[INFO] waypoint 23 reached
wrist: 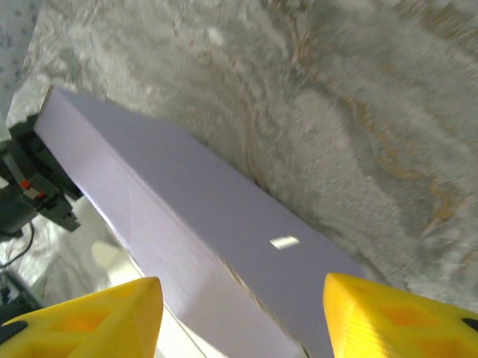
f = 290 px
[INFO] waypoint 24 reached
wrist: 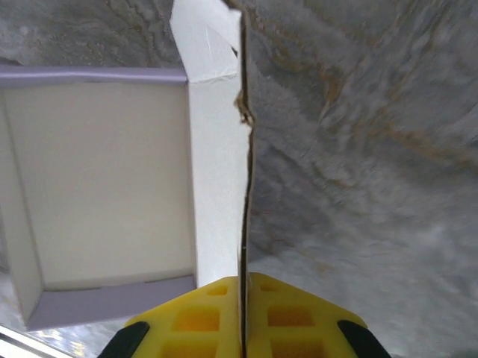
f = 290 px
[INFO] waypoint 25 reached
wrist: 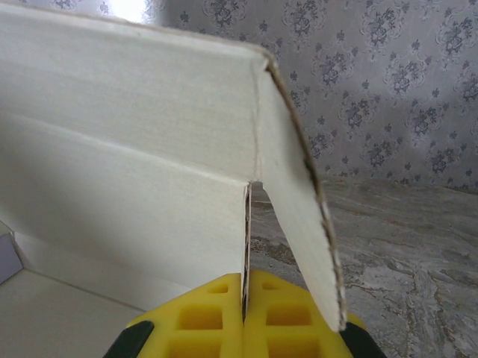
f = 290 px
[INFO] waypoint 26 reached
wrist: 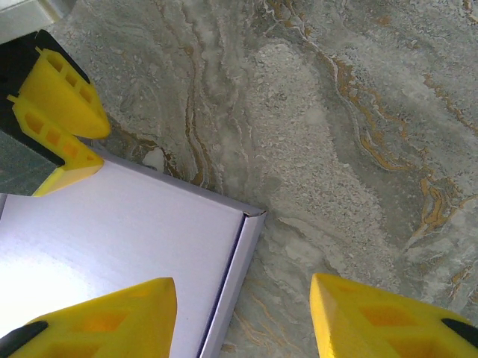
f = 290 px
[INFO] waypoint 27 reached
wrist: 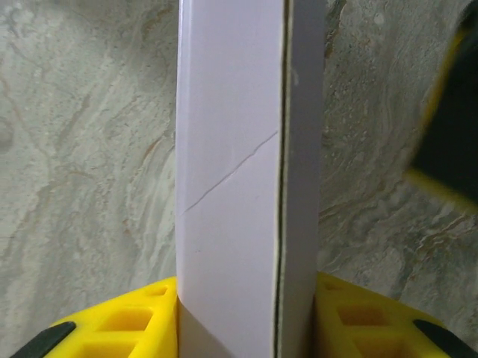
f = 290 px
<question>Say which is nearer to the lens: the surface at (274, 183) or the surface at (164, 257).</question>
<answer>The surface at (274, 183).</answer>
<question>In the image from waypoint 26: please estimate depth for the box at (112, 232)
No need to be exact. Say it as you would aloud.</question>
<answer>Nineteen centimetres.</answer>
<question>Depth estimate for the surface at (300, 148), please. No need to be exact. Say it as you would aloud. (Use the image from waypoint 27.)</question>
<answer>Seven centimetres.</answer>
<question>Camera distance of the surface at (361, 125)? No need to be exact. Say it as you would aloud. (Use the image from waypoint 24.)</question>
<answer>Twenty-five centimetres.</answer>
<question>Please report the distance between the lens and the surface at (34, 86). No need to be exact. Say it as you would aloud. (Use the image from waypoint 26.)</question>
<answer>Seventeen centimetres.</answer>
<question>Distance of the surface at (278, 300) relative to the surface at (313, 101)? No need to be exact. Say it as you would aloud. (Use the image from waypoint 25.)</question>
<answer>Forty-four centimetres.</answer>
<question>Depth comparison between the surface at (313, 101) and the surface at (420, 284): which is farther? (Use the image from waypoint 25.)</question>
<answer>The surface at (313, 101).</answer>
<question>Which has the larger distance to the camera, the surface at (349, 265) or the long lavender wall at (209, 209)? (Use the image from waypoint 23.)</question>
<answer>The surface at (349, 265).</answer>
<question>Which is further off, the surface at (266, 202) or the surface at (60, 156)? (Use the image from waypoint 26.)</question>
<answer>The surface at (266, 202).</answer>
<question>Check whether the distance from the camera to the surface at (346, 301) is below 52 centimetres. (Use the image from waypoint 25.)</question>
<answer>Yes.</answer>
